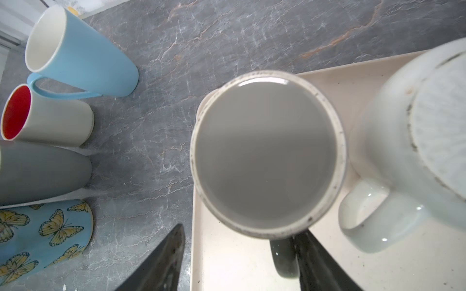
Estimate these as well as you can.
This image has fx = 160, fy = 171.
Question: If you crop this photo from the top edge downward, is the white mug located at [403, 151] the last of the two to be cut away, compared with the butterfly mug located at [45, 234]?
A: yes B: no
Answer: B: no

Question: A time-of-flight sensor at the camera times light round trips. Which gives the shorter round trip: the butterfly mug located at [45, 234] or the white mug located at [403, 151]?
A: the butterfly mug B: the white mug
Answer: B: the white mug

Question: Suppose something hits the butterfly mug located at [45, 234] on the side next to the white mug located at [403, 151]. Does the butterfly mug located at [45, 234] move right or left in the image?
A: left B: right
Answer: A: left

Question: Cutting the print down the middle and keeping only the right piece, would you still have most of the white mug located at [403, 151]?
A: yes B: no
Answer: A: yes

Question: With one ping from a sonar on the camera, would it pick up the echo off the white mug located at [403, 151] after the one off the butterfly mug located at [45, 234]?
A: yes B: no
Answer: B: no

